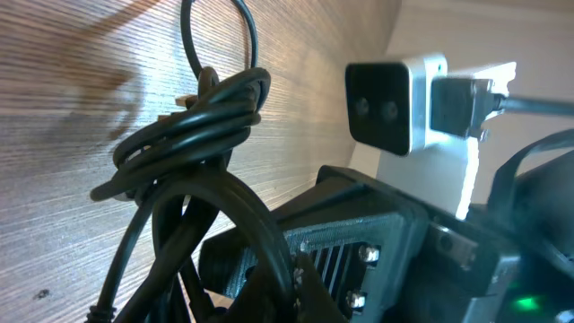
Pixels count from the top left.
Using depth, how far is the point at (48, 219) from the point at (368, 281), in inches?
7 inches

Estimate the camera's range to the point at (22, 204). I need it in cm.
14 centimeters

